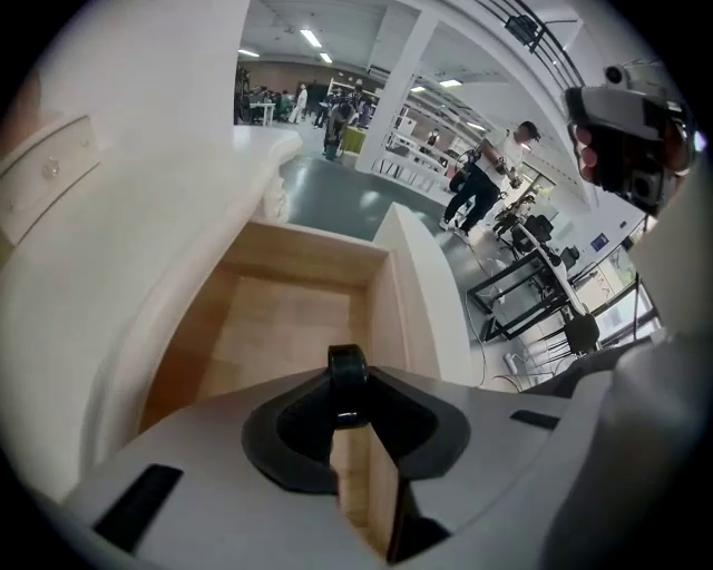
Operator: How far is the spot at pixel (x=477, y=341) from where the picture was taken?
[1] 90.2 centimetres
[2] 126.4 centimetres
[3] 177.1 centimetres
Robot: [2] 126.4 centimetres
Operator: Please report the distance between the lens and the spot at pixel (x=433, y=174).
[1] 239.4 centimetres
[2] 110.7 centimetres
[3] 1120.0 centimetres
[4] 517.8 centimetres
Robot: [1] 239.4 centimetres
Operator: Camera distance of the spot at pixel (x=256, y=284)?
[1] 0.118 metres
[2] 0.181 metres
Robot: [2] 0.181 metres
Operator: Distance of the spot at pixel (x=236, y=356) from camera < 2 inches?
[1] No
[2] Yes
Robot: [1] No
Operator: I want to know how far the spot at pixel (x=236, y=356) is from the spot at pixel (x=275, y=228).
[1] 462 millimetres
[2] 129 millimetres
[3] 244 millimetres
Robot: [2] 129 millimetres
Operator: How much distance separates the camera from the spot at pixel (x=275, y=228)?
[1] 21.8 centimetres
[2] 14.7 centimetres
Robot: [2] 14.7 centimetres
